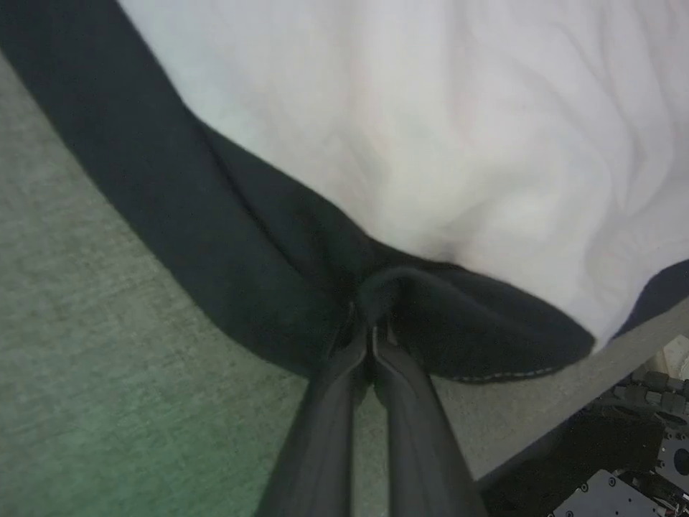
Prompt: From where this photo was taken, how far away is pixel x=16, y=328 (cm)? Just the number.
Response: 8.6

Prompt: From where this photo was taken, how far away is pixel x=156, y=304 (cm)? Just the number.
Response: 9.1

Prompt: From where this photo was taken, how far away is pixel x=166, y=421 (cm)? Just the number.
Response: 9.1

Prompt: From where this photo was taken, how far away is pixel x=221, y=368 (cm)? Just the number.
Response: 9.5

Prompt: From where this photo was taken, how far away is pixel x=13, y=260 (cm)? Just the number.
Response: 8.6

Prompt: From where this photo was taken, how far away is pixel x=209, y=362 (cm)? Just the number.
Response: 9.4

